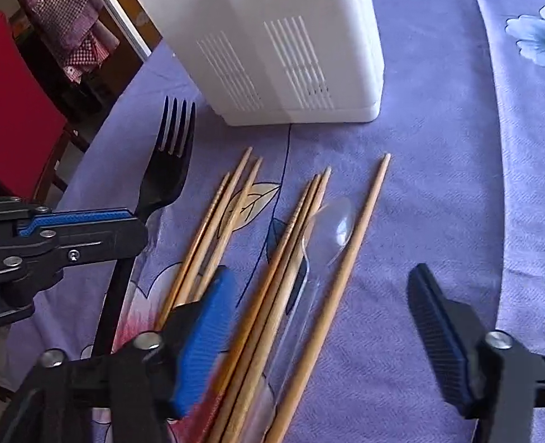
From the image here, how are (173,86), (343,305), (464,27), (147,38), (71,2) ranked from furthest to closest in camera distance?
(147,38)
(71,2)
(173,86)
(464,27)
(343,305)

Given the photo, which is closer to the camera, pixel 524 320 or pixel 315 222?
pixel 524 320

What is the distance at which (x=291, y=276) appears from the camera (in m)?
0.201

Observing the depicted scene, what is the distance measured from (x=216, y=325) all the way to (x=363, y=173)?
0.494ft

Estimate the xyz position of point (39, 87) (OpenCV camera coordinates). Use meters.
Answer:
(-0.936, -0.484, 1.052)

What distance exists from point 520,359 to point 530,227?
128mm

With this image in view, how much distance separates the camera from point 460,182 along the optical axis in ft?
0.606

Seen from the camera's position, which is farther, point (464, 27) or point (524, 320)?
point (464, 27)

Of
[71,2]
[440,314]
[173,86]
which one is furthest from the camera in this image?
[71,2]

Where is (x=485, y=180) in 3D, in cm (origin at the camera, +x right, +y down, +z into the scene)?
(12.7, -2.3, 17.8)

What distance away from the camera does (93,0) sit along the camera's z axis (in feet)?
3.052

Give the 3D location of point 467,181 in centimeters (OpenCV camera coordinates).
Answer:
(11.7, -2.3, 18.3)

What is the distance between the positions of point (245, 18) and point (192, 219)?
0.476 ft

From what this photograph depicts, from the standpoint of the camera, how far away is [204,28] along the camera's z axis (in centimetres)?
18.8

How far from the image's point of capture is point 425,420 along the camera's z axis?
0.136 m

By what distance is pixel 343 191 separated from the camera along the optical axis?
0.215 m

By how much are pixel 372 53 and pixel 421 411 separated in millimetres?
209

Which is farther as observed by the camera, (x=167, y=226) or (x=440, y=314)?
(x=167, y=226)

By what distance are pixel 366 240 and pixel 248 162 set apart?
112 mm

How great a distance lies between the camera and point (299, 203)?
222 millimetres

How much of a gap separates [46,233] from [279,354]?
0.435ft

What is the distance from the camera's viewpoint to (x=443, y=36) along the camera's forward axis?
24.8 cm

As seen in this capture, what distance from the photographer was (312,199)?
8.65 inches
